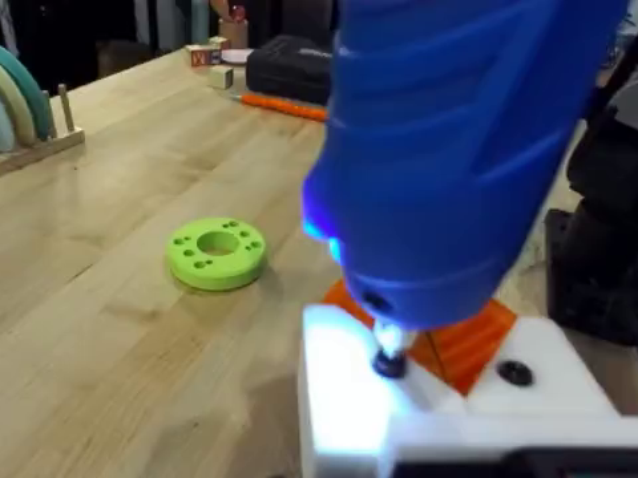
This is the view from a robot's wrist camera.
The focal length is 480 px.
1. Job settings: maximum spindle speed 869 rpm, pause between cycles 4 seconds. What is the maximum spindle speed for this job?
869 rpm
2. I want to know how far the plate rack at 32,156 is from the camera. [meters] Answer in a sentence.
The camera sees the plate rack at 32,156 at a depth of 0.545m.
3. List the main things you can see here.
Blue tool-like object, white part with dark screws, green ring, wooden table, black case, orange stick, small blocks, plates in a rack
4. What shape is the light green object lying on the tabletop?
It is a flat round disc with a large hole in the middle and smaller holes around it.
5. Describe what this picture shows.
A blurry blue tool-like object with a light shining beneath it is held close to the camera over a wooden table, with various small items on the table behind it.
6. Does pixel 561,133 lie beyond 0.2m of the camera? Return a boolean.
false
7. Find the difference in distance from the camera, pixel 64,186 versus pixel 590,226. [meters] Answer in a sentence.
Behind pixel 590,226, at a greater camera distance, sits pixel 64,186, by 0.078m.
8. Is pixel 525,283 in front of pixel 484,235, as seen from the camera? Return a boolean.
false
